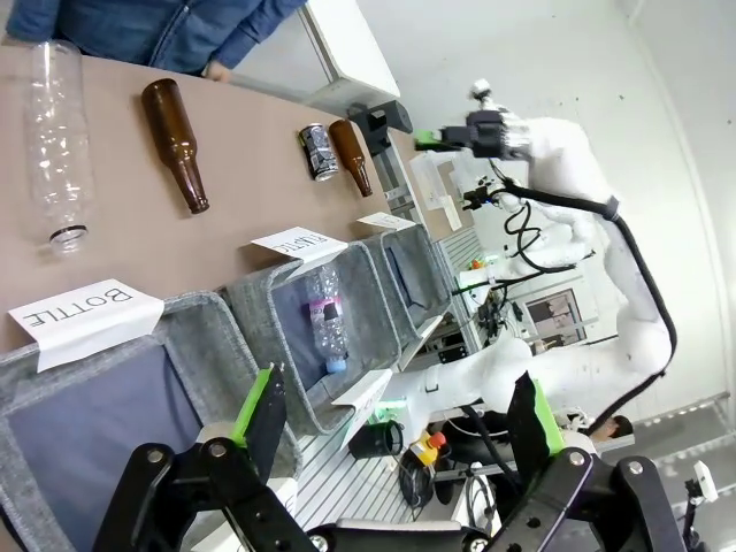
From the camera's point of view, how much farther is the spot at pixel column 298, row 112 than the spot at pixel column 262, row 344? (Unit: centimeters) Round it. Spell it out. Forty-three centimetres
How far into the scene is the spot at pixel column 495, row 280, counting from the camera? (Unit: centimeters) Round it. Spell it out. Two hundred fifty-nine centimetres
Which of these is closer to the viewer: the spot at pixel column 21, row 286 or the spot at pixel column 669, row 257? The spot at pixel column 21, row 286
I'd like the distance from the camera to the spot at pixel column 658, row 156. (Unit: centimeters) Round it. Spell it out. Three hundred twenty-four centimetres
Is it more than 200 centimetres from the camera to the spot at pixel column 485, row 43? Yes
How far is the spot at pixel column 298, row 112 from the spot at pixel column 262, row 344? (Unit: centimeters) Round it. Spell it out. Sixty-seven centimetres
